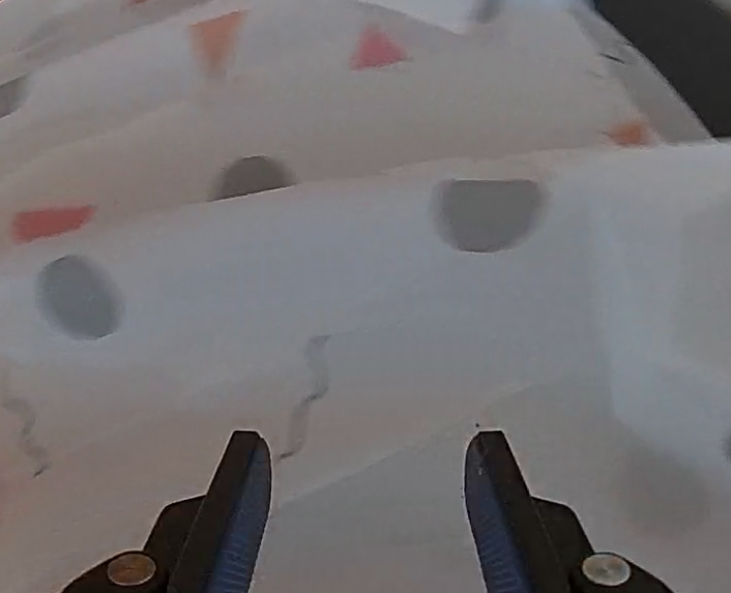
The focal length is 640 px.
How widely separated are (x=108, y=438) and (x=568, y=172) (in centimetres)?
17.4

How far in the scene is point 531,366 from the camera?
197mm

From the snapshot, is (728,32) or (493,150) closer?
(493,150)

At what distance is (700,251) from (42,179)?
0.264 meters

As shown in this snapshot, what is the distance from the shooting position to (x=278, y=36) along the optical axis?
0.879 feet

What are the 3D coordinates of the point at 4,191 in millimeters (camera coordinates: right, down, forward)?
(-163, -46, 253)

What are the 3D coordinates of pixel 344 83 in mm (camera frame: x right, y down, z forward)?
(-9, -93, 268)

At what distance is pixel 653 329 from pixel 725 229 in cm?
5.2

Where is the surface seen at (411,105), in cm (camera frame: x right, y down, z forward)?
(2.0, -8.2, 26.5)

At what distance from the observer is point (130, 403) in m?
0.210

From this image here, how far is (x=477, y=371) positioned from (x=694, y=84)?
0.199m

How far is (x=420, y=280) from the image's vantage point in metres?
0.188

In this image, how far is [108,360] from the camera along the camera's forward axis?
0.211 metres

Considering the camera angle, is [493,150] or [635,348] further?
[493,150]

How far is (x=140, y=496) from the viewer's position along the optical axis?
0.195m

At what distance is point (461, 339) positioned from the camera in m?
0.195

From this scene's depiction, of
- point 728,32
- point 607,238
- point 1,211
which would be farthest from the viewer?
point 728,32

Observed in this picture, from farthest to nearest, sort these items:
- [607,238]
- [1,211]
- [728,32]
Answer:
[728,32] → [1,211] → [607,238]

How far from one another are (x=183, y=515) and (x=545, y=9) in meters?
0.290

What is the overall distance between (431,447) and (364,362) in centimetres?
3.4

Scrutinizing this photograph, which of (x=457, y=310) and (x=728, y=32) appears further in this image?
(x=728, y=32)

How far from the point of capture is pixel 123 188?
25.5 centimetres

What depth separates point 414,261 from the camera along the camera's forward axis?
0.608 feet
